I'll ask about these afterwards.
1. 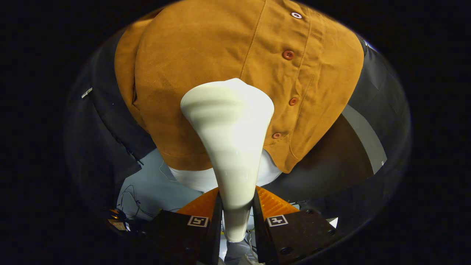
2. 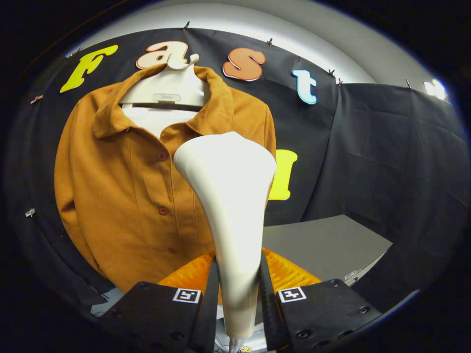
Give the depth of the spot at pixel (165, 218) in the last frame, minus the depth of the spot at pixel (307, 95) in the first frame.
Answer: 3.2 inches
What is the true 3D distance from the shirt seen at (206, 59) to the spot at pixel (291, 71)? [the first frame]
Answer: 4.2 inches
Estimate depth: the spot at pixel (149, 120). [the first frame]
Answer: 5.4 inches
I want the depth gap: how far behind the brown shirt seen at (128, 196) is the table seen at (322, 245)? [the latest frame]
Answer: 6.5 inches
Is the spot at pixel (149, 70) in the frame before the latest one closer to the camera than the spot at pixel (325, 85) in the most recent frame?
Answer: yes
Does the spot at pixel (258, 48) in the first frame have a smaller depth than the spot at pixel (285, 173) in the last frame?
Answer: yes
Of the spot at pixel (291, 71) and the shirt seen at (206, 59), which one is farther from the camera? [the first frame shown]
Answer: the spot at pixel (291, 71)
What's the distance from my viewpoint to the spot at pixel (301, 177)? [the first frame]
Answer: 11.1 inches
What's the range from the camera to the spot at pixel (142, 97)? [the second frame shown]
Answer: 7.7 inches
